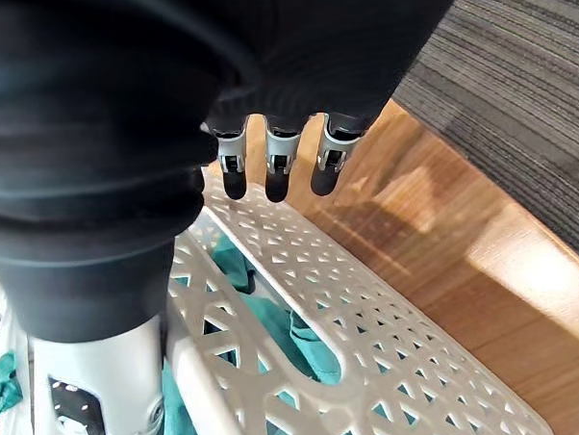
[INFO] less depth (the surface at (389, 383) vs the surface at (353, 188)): surface at (389, 383)
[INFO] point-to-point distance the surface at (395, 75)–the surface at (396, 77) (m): 0.002
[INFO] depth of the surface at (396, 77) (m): 0.071
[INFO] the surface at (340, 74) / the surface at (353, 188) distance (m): 0.196
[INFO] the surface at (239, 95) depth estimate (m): 0.061
